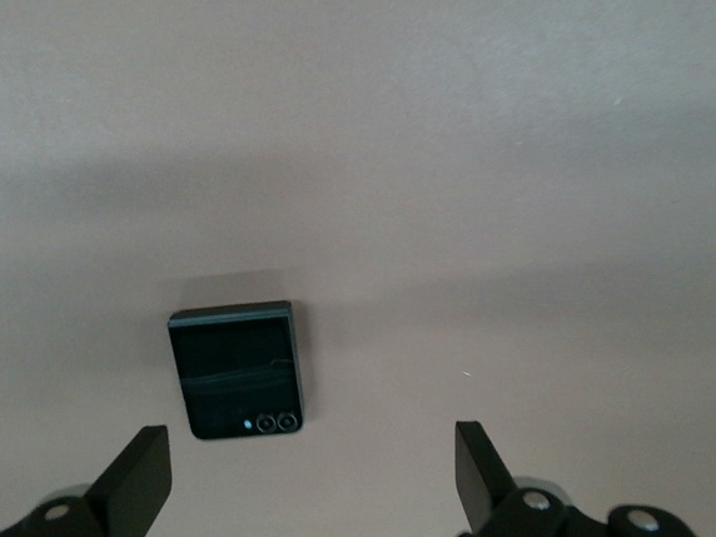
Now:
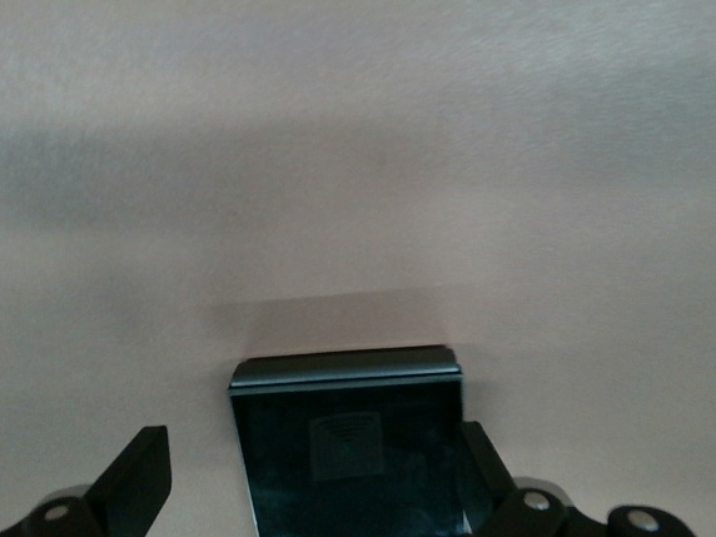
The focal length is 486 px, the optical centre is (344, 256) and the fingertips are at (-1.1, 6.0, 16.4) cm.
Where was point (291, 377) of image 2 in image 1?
[200, 317]
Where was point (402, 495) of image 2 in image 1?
[265, 384]
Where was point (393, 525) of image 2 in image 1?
[261, 401]
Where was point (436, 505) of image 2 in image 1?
[283, 388]
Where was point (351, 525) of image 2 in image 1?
[238, 402]
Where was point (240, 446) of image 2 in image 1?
[174, 358]
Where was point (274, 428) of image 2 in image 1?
[193, 347]
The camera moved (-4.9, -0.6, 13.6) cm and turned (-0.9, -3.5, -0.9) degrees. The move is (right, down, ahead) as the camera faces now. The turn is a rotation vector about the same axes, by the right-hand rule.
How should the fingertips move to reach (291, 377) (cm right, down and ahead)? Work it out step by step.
Match in image 1: (200, 317)
Lens distortion: small
Without the rotation = (200, 317) rotated by (0.9, 3.5, 0.9) degrees = (231, 306)
Parallax in y = 306 - 377 = -71 px
Pixels from centre = 306 - 256 = 50 px
Depth = (focal length · move down - pixels from centre · move ahead) / parallax = (486 · (-0.6) - 50 · 13.6) / (-71) = (-291.6 - 680) / (-71) = -971.6 / (-71) = 13.7 cm
Right of the camera = (x - centre x) · depth / focal length = (291 - 344) · 13.7 / 486 = -1.5 cm
Down from the camera = (y - centre y) · depth / focal length = (377 - 256) · 13.7 / 486 = 3.4 cm
From the fingertips = (right, down, depth) - fingertips = (-1.5, 3.4, 13.7) - (-1.1, 6.0, 16.4) = (-0.4, -2.6, -2.7) cm
Between the fingers? no
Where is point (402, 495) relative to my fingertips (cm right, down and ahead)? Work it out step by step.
Match in image 1: (265, 384)
Lens distortion: small
Without the rotation = (265, 384) rotated by (0.9, 3.5, 0.9) degrees = (294, 374)
Parallax in y = 374 - 495 = -121 px
Pixels from centre = 374 - 256 = 118 px
Depth = (focal length · move down - pixels from centre · move ahead) / parallax = (486 · (-0.6) - 118 · 13.6) / (-121) = (-291.6 - 1604.8) / (-121) = -1896.4 / (-121) = 15.7 cm
Right of the camera = (x - centre x) · depth / focal length = (402 - 344) · 15.7 / 486 = 1.9 cm
Down from the camera = (y - centre y) · depth / focal length = (495 - 256) · 15.7 / 486 = 7.7 cm
From the fingertips = (right, down, depth) - fingertips = (1.9, 7.7, 15.7) - (-1.1, 6.0, 16.4) = (3.0, 1.7, -0.7) cm
Between the fingers? maybe
